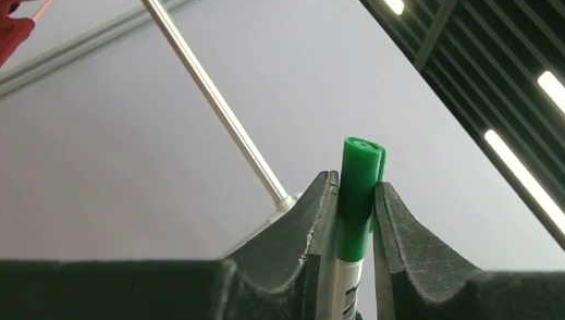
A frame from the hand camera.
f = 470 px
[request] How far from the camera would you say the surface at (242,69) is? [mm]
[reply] ~904mm.
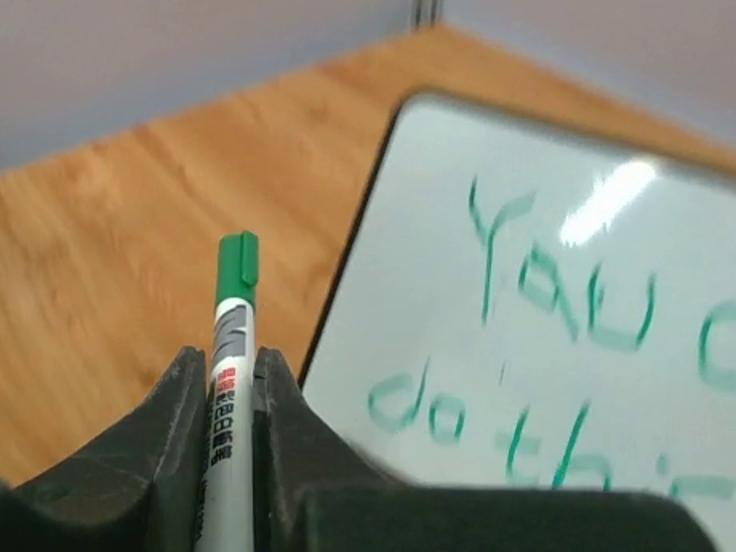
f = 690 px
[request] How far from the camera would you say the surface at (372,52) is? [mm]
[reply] ~882mm.
